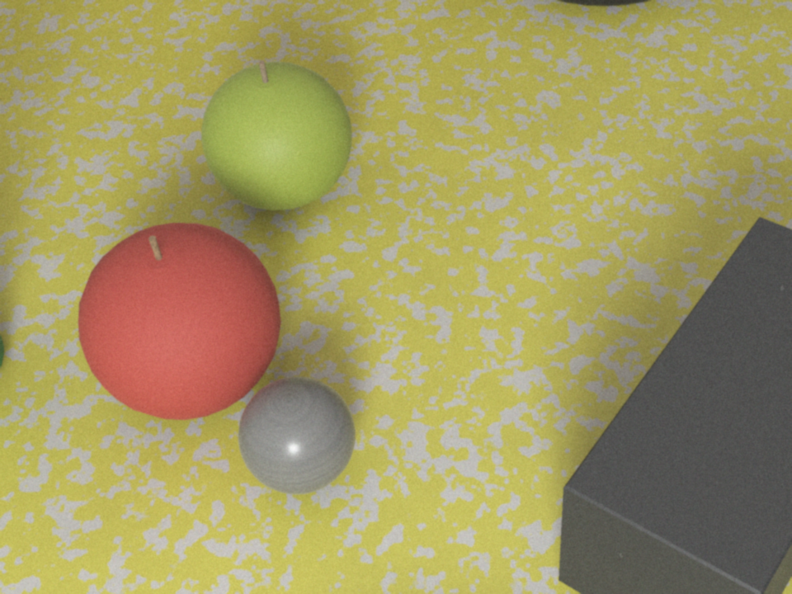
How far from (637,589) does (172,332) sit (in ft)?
0.59

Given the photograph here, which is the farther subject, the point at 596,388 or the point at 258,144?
the point at 258,144

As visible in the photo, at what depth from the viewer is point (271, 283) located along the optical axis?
43.7 centimetres

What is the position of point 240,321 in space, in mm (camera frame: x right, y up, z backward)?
(-56, -9, -412)

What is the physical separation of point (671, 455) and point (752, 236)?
10.1 centimetres

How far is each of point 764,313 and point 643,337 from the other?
0.263ft

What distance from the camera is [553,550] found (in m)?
0.40

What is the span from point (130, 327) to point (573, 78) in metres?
0.28

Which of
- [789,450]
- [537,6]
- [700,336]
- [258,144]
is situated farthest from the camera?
[537,6]

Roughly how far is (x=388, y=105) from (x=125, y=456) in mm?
228

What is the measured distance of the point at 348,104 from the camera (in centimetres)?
57.4

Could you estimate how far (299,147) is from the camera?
0.48 metres

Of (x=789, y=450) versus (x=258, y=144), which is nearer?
(x=789, y=450)

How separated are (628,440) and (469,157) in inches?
8.61

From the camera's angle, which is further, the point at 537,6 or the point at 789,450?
the point at 537,6

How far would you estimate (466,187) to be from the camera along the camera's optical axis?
20.72 inches

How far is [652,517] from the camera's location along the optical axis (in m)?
0.34

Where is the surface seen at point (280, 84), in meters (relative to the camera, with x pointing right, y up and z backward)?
(-0.049, 0.091, -0.489)

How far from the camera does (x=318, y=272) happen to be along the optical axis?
498 millimetres

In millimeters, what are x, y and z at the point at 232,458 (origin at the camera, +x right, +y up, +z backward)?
(-63, -62, -437)

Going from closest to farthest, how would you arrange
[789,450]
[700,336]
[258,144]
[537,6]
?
1. [789,450]
2. [700,336]
3. [258,144]
4. [537,6]

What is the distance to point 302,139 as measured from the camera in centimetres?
48.3

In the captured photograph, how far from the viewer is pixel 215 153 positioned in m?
0.49
